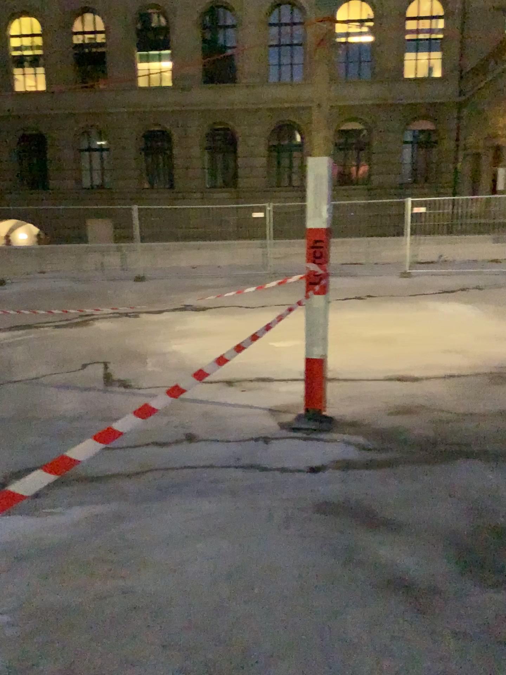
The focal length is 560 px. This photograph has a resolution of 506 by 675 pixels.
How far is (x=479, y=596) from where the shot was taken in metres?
2.33

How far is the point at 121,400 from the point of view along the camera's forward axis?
16.1 feet

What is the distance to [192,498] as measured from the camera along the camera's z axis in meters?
3.27

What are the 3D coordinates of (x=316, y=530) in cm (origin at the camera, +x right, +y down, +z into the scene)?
(33, 103, 288)

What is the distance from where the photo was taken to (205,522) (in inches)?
118

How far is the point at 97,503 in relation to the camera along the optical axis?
323 cm

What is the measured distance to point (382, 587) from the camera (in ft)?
7.89

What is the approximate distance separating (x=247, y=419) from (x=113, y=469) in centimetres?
120

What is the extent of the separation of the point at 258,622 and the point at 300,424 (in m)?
2.15

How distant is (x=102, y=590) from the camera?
2.47m

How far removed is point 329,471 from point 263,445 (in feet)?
2.02

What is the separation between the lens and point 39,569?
8.71 feet

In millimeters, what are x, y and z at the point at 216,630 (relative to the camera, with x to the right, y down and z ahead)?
(-141, 1180, 2201)

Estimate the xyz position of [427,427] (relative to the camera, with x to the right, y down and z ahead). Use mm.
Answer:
(1315, 729, 4207)

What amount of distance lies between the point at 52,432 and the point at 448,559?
3.04 metres

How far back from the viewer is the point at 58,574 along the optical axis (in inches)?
103

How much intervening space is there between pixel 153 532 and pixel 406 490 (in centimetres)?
145
